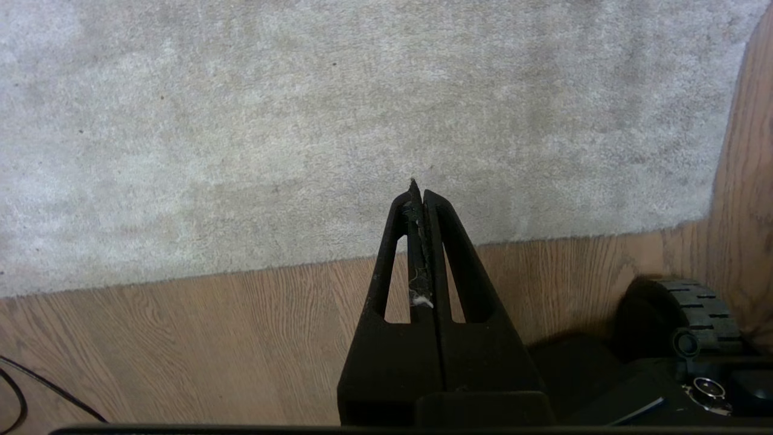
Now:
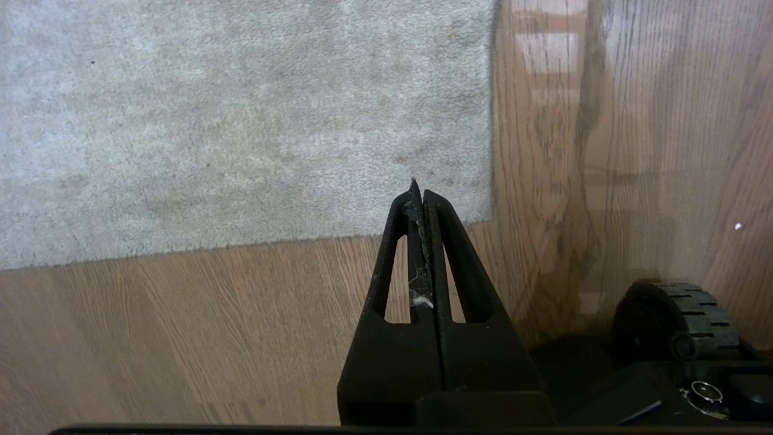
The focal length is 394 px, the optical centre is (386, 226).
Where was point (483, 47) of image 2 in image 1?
[744, 44]
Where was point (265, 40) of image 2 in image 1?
[521, 40]
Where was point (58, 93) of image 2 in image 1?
[293, 96]
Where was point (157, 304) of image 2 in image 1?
[344, 309]
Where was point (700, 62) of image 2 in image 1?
out of view
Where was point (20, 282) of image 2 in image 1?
[205, 289]
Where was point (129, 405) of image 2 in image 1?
[292, 411]
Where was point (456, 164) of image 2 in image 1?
[695, 164]
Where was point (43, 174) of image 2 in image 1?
[256, 179]
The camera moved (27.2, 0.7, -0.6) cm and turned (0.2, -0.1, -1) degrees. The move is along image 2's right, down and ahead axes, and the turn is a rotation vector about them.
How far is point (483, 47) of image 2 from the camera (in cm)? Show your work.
Match in image 1: (744, 44)
Lens distortion: small
Without the rotation = (744, 44) rotated by (-0.2, 0.1, 1) degrees = (748, 52)
Disparity in x = 748 - 483 = 265 px
Pixels from centre = 748 - 386 = 362 px
Depth = (focal length * move right - pixels from centre * move ahead) / disparity = (394 * 27.2 - 362 * (-0.6)) / 265 = (10716.8 - (-217.2)) / 265 = 10934 / 265 = 41.3 cm
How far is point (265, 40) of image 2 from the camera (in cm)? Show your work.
Match in image 1: (521, 40)
Lens distortion: small
Without the rotation = (521, 40) rotated by (-0.2, 0.1, 1) degrees = (525, 44)
Disparity in x = 525 - 265 = 260 px
Pixels from centre = 525 - 386 = 139 px
Depth = (focal length * move right - pixels from centre * move ahead) / disparity = (394 * 27.2 - 139 * (-0.6)) / 260 = (10716.8 - (-83.4)) / 260 = 10800.2 / 260 = 41.5 cm
